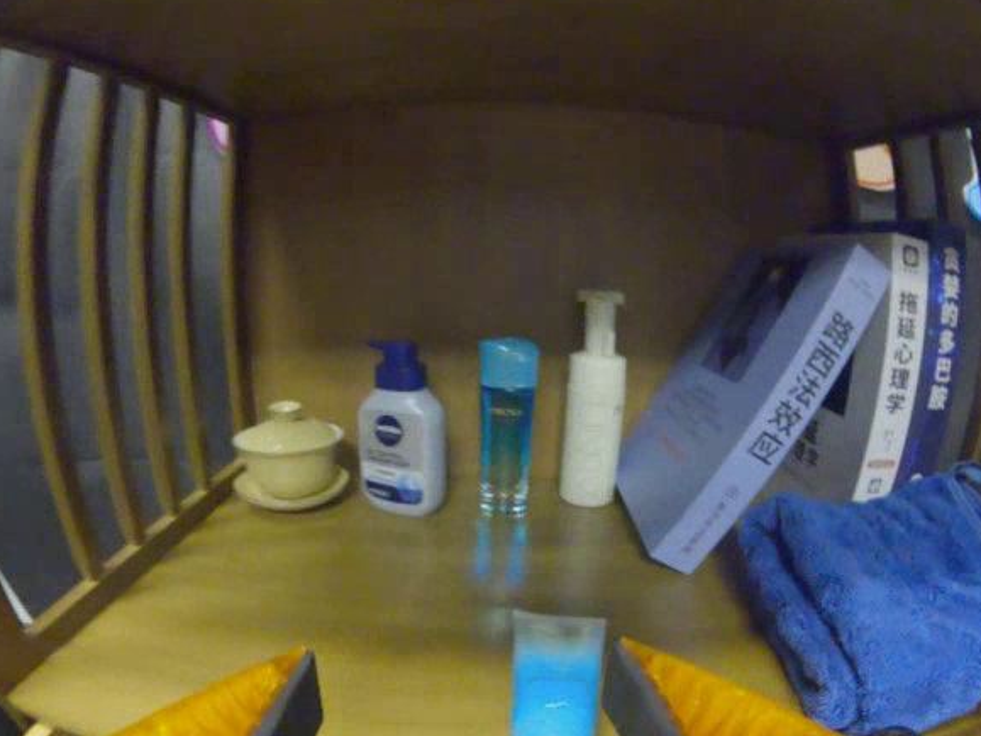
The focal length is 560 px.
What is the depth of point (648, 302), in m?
0.42
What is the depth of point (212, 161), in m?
0.37
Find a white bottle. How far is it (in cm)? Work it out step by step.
Position in the image: (402, 412)
Edges: (358, 428), (443, 428)
Size in pixels = 443 - 358 = 85 px
True size ≈ 6.0 cm
Distance = focal length · true size / size in pixels = 560 · 6.0 / 85 = 39.5 cm
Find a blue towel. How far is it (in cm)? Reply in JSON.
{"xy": [914, 616], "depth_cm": 16.9}
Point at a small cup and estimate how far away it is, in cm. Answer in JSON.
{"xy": [288, 446], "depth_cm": 37.4}
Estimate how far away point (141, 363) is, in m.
0.30
